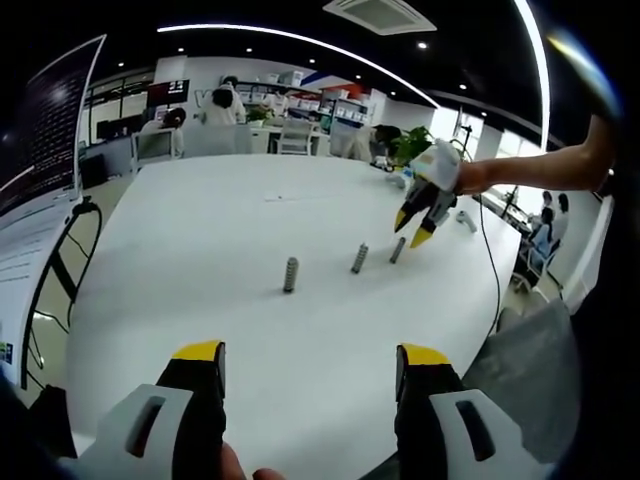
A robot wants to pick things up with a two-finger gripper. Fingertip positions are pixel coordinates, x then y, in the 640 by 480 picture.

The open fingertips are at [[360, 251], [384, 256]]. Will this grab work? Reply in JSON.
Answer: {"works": false, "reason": "misses"}

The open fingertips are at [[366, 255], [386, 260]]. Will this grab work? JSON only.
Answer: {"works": false, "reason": "misses"}

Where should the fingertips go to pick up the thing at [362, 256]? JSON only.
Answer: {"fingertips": [[344, 259], [373, 261]]}

